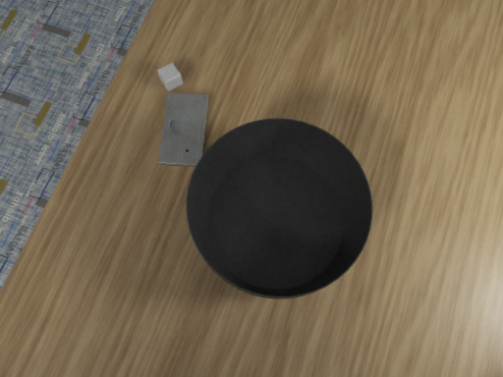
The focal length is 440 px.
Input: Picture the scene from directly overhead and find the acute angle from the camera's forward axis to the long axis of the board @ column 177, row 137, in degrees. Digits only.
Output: 2
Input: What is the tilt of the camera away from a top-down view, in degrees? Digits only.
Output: 18
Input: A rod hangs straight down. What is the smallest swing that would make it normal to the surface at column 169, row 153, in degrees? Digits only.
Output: 0
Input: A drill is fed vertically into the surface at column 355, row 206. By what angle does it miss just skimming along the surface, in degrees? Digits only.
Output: 13
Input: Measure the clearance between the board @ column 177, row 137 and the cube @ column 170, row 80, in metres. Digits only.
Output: 0.006
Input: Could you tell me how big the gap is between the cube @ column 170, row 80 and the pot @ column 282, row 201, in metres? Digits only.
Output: 0.128
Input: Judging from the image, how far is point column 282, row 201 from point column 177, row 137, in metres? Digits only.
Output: 0.154
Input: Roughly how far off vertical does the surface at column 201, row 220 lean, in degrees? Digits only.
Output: 21
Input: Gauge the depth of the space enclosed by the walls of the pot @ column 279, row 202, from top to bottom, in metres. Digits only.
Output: 0.075
